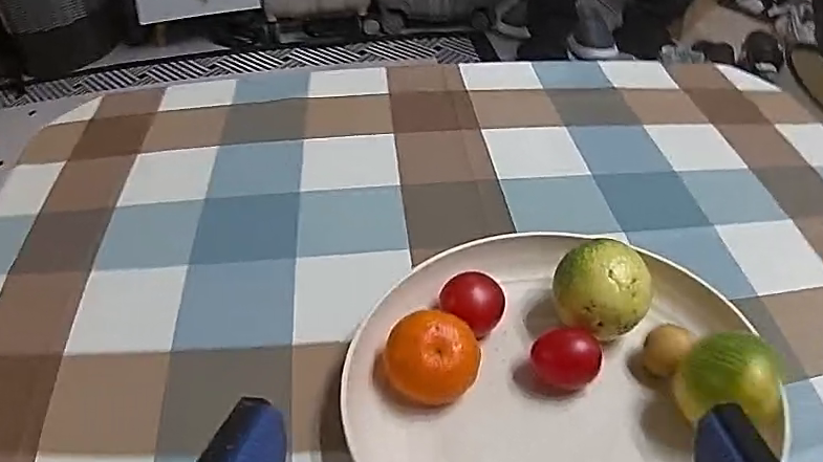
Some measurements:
If you scatter-plot the objects' pixel coordinates on matplotlib's default y-up axes without inverting them, which of the blurred green fruit at (731,377) or the large yellow-green fruit at (602,287) is plotted higher?
The blurred green fruit

Which side of the image centre has room free of the blurred green fruit at (731,377), left or right?
Left

A puck slides from the blurred green fruit at (731,377) horizontally toward the left border of the image. Will it go over the image's central vertical line?
Yes

Suppose two grippers wait at opposite side edges of the image. Which one, left or right, has the longer reach to the large yellow-green fruit at (602,287)?
Left

Does dragging the large yellow-green fruit at (602,287) rightward take it away from the middle of the image?
Yes

